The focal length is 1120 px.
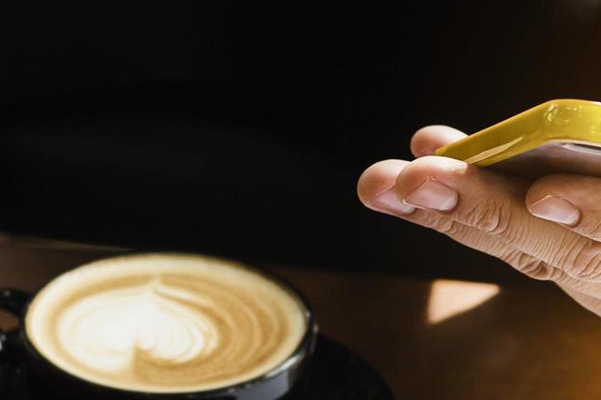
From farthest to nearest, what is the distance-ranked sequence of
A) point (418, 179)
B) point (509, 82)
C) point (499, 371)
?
1. point (509, 82)
2. point (499, 371)
3. point (418, 179)

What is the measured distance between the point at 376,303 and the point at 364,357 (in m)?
0.06

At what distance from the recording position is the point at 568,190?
407 millimetres

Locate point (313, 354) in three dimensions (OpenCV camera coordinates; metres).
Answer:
(0.01, 0.08, 0.57)

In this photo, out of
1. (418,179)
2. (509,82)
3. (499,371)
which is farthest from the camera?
(509,82)

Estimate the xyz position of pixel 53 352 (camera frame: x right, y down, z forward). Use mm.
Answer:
(-105, 65, 478)

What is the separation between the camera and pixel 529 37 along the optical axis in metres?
1.03

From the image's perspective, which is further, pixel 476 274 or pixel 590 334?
pixel 476 274

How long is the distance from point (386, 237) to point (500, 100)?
0.55 ft

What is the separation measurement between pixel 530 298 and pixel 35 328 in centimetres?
33

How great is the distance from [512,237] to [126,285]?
194mm

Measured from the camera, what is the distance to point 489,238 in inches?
18.5

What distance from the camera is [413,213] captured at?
46cm

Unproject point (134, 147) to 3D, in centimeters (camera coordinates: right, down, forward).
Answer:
(-16, -5, 110)

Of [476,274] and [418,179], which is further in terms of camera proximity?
[476,274]

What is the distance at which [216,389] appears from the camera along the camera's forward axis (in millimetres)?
450

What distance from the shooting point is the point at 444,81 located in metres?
1.06

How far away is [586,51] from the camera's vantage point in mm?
1009

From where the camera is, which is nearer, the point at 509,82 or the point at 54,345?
the point at 54,345

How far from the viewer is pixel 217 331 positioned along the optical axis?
51cm

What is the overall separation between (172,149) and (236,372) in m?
0.64

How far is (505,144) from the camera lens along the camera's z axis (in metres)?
0.38

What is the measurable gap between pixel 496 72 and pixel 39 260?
509 millimetres
